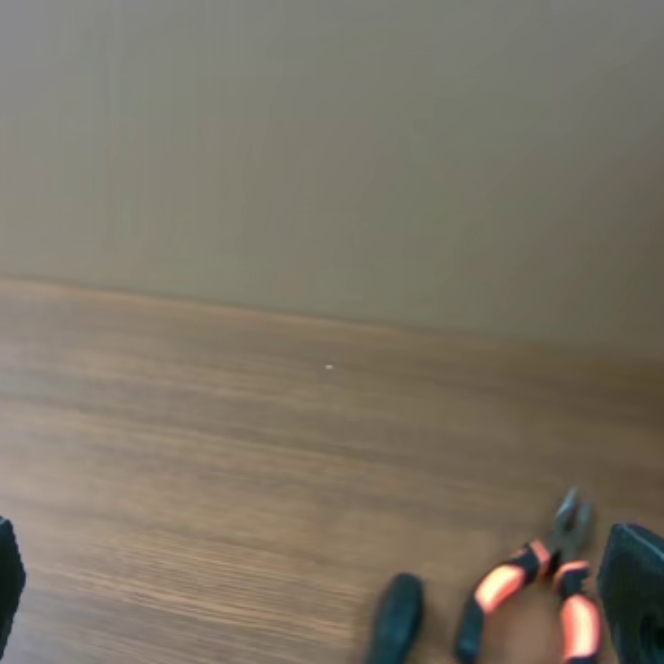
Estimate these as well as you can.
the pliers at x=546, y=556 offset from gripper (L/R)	right by 13.2 cm
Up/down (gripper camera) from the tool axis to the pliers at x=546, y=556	down
